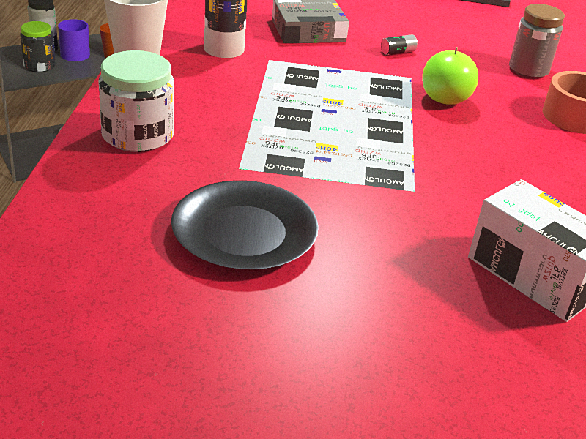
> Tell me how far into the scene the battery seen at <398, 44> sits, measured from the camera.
1.281 m
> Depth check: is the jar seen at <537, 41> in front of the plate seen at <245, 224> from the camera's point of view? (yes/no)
no
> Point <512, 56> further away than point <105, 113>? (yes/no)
yes
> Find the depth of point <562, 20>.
1.224 m
